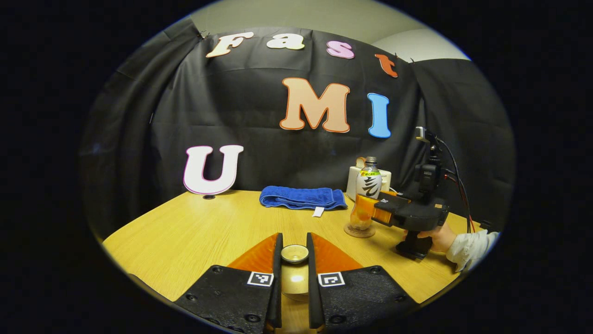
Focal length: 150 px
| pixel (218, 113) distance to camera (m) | 0.72 |
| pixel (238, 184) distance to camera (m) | 0.80 |
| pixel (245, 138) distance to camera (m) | 0.76 |
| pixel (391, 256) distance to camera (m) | 0.22 |
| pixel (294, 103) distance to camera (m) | 0.68 |
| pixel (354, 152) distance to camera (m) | 0.81 |
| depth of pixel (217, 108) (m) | 0.71 |
